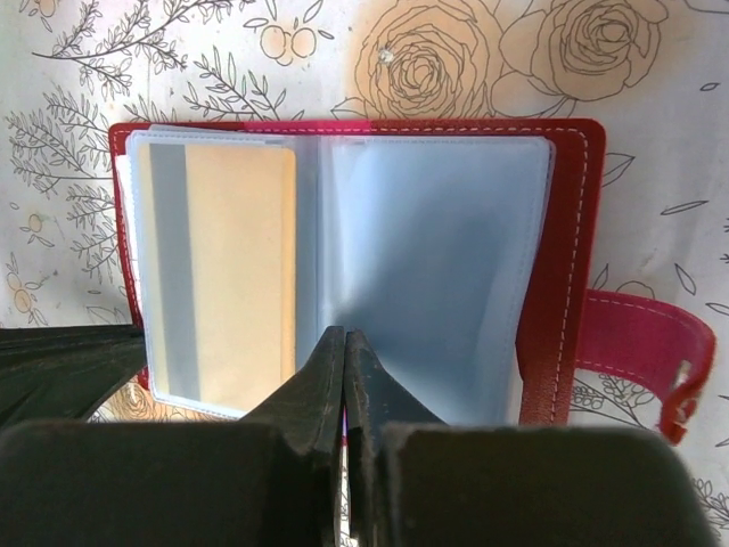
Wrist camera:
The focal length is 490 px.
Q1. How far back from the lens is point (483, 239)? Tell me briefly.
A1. Seen from the camera, point (483, 239) lies at a depth of 4.9 in.

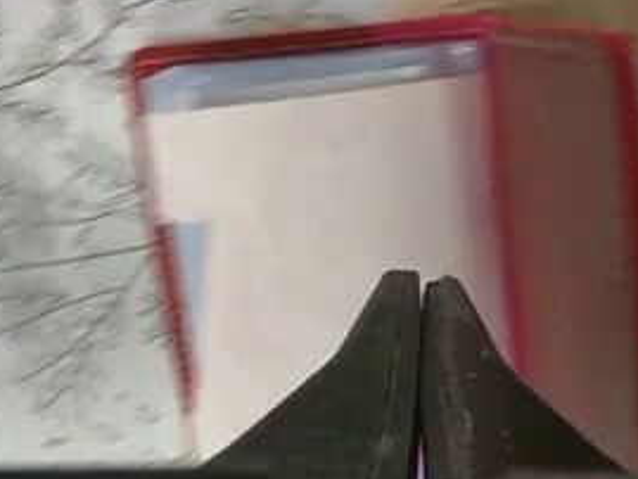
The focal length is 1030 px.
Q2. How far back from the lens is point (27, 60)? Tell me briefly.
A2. Seen from the camera, point (27, 60) lies at a depth of 9.7 in.

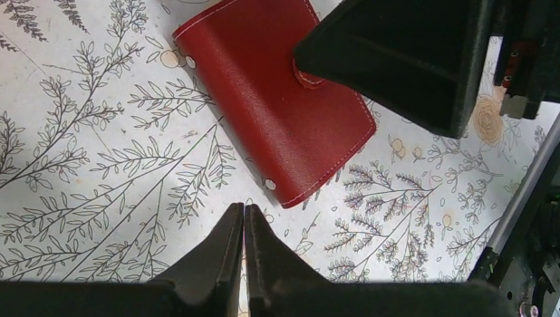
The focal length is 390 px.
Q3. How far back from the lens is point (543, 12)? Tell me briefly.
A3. Seen from the camera, point (543, 12) lies at a depth of 4.8 in.

